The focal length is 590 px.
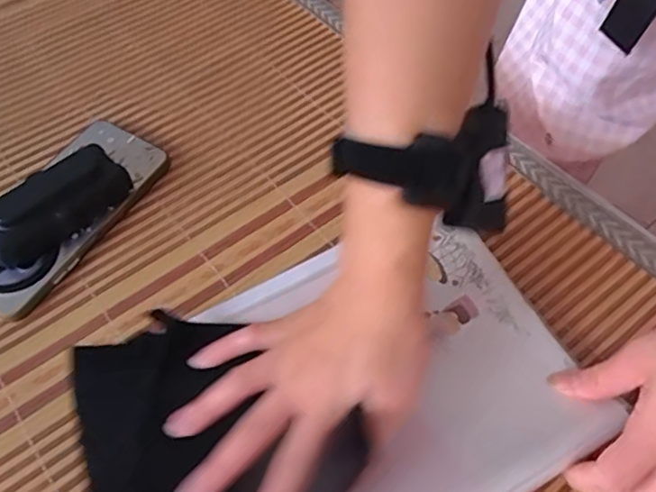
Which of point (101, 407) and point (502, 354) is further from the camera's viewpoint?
point (502, 354)

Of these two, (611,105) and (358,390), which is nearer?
(358,390)

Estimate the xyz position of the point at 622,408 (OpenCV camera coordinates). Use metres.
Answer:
(0.169, 0.094, 0.355)

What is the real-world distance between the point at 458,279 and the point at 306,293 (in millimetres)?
101

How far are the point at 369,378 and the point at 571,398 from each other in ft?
0.46

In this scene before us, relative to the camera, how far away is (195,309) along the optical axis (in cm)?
40.6

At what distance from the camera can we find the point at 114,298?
1.332 ft

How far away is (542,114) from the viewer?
0.59m

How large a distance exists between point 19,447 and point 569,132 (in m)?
0.53

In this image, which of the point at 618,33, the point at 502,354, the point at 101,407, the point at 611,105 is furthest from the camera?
the point at 611,105

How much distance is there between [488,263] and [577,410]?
106 millimetres

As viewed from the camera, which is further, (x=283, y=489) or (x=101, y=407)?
(x=101, y=407)

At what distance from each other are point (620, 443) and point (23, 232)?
15.29 inches

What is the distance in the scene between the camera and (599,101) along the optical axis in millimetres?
529

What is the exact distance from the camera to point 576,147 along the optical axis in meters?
0.59

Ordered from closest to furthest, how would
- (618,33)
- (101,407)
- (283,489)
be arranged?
1. (283,489)
2. (101,407)
3. (618,33)

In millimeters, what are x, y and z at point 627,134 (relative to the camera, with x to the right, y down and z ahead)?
(275, -103, 569)

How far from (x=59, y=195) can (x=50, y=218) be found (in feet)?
0.06

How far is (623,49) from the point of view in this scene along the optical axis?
46.8cm

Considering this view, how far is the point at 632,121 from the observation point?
550 millimetres

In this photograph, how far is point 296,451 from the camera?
0.30 meters

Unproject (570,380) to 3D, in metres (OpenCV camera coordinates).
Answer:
(0.143, 0.080, 0.362)

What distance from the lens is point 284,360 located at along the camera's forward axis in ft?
1.07
